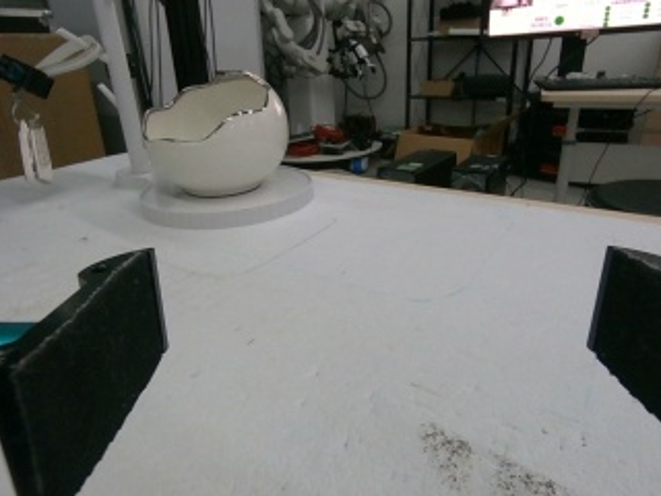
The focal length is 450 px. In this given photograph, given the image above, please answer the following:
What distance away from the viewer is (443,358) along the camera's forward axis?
205 millimetres

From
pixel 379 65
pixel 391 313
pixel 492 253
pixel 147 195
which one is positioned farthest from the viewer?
pixel 379 65

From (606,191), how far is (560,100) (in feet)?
1.07

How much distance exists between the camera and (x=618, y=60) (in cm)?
249.4

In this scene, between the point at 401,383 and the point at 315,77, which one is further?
the point at 315,77

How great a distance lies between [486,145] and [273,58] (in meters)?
1.44

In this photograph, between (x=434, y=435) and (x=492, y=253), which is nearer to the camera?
(x=434, y=435)

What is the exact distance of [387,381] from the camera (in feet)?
0.63

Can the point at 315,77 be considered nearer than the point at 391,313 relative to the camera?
No

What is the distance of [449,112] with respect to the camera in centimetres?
313.3

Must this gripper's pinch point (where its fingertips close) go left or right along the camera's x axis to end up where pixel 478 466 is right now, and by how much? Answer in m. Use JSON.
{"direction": "right", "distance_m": 0.042}

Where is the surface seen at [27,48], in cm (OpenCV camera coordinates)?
(-104.7, -69.0, 153.3)

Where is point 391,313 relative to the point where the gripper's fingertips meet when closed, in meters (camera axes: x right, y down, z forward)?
(0.025, 0.029, 0.131)

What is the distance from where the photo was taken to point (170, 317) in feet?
0.82

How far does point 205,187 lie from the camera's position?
401 mm

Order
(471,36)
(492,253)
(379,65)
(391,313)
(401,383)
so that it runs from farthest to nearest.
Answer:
1. (379,65)
2. (471,36)
3. (492,253)
4. (391,313)
5. (401,383)

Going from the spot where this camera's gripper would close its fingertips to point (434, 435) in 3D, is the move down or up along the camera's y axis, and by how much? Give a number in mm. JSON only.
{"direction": "down", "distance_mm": 62}

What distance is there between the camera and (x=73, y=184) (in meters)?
0.54

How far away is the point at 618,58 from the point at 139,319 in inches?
122.15

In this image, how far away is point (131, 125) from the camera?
19.64 inches

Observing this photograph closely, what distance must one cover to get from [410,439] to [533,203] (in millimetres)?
299

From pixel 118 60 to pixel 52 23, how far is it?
194.6cm

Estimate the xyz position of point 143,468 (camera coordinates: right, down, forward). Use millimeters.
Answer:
(-66, 78, 157)

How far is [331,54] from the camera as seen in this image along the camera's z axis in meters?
3.04

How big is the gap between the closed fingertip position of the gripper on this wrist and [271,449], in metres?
0.09

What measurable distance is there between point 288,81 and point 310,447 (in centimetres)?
317.6

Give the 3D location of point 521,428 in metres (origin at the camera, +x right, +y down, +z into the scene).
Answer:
(0.070, 0.067, 0.165)
